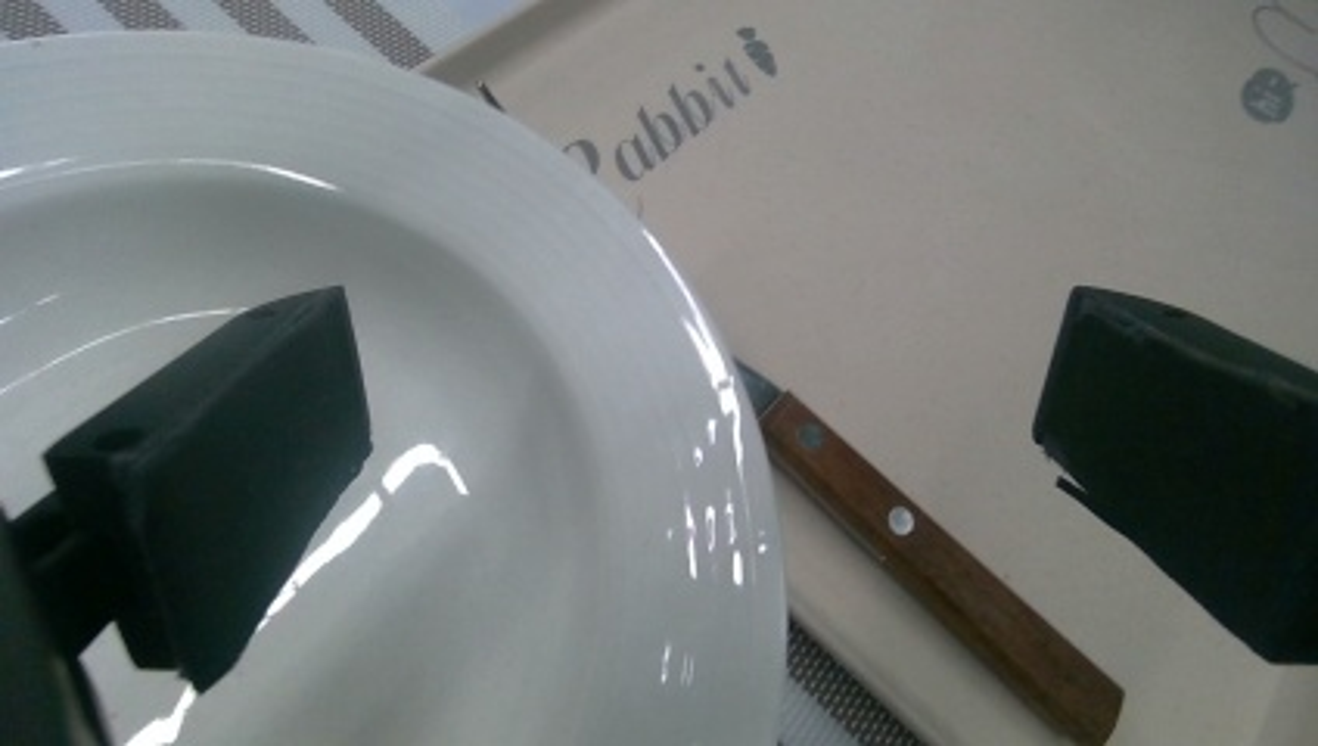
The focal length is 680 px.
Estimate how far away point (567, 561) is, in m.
0.131
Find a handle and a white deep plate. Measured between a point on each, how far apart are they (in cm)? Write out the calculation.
Handle: pixel (1036, 660), depth ≈ 14.2 cm
White deep plate: pixel (533, 598), depth ≈ 13.3 cm
Offset across the image ≈ 10.7 cm
Depth offset = 14.2 - 13.3 = 0.9 cm
Straight-line distance = sqrt(offset across the image^2 + depth offset^2) = sqrt(10.7^2 + 0.9^2) = 10.7 cm
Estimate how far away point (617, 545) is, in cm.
12.4
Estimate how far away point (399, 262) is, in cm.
14.5
